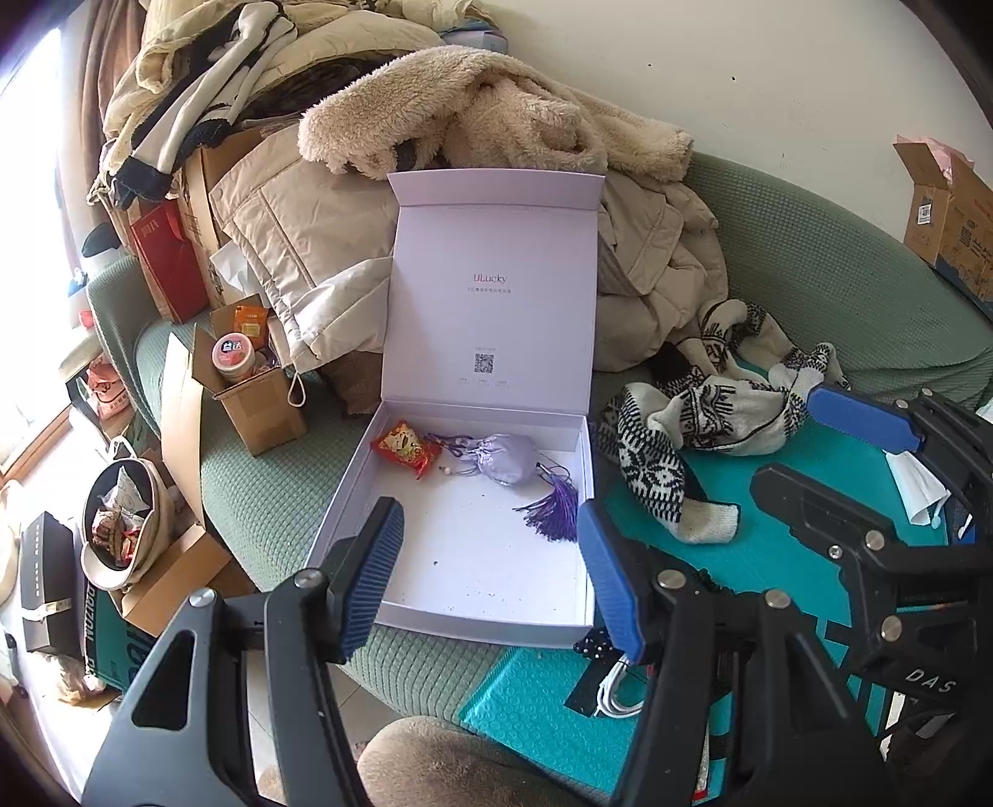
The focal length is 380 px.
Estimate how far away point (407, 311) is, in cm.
40.8
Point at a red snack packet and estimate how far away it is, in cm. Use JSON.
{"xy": [401, 446], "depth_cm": 39.4}
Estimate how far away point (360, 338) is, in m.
0.39
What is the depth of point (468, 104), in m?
0.37
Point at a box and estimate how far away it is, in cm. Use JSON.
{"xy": [488, 348], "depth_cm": 40.1}
